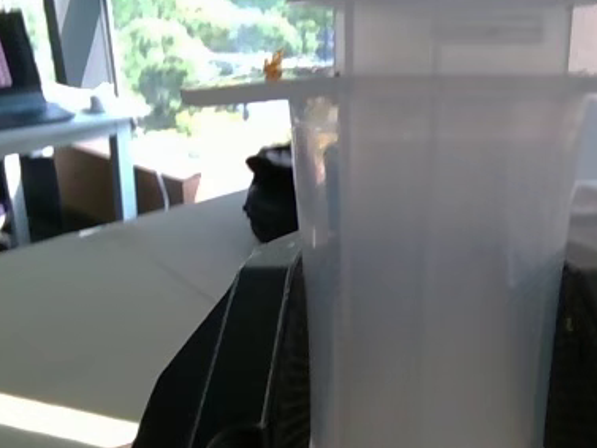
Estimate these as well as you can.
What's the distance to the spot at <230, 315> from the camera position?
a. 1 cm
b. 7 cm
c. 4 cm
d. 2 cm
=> b
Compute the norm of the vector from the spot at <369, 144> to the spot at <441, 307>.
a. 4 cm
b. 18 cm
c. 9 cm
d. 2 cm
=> d
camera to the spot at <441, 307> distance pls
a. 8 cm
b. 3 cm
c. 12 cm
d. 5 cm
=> a
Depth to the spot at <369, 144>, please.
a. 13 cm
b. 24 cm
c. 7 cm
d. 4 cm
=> c
